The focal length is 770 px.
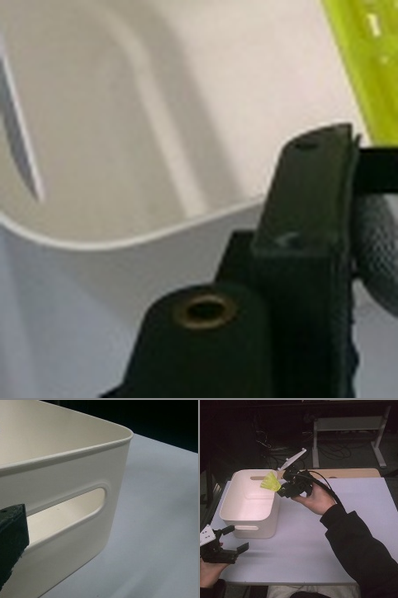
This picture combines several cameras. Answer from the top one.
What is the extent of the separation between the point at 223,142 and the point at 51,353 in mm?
109

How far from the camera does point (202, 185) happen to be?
1.108ft

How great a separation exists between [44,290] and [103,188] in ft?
0.168

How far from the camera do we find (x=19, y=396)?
318mm

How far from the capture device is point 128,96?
1.176 ft

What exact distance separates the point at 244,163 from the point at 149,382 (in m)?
0.278

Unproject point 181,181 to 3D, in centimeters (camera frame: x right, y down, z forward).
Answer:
(-0.6, -0.8, 34.0)

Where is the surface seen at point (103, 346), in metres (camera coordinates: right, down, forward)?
(-0.035, 0.057, 0.320)

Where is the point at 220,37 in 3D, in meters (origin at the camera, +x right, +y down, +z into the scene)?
(0.011, -0.077, 0.367)

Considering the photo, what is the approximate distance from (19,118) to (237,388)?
21.5cm

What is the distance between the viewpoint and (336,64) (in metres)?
0.351

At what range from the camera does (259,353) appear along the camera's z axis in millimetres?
64

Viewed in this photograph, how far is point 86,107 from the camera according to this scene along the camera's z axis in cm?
34.1

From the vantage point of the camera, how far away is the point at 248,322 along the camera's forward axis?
6.9 cm

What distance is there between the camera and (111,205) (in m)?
0.316

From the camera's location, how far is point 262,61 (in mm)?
358
